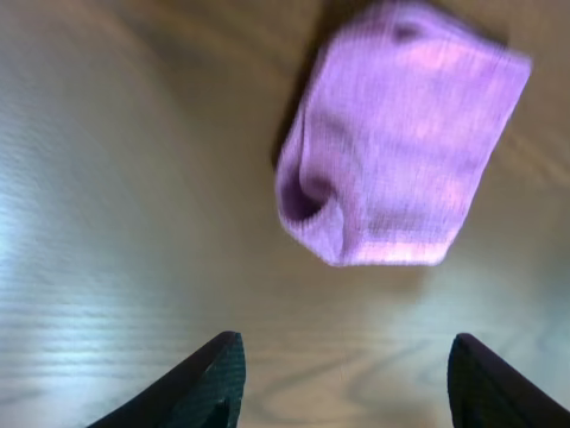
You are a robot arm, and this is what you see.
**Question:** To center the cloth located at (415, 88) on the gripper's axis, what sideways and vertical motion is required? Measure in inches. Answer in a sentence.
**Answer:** Aligning the claw with the cloth located at (415, 88) in the gripper frame takes 1.6in to the right and 1.6in up.

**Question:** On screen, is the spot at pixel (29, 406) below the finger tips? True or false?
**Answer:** True.

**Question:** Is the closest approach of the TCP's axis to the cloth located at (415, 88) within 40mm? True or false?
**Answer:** false

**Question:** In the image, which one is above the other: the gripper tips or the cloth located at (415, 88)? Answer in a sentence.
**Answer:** In the image, the cloth located at (415, 88) is above the gripper tips.

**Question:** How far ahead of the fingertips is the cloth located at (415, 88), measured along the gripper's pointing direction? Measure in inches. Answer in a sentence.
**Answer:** Only counting the approach direction, the cloth located at (415, 88) is forward of the fingertip plane by 6.3in.

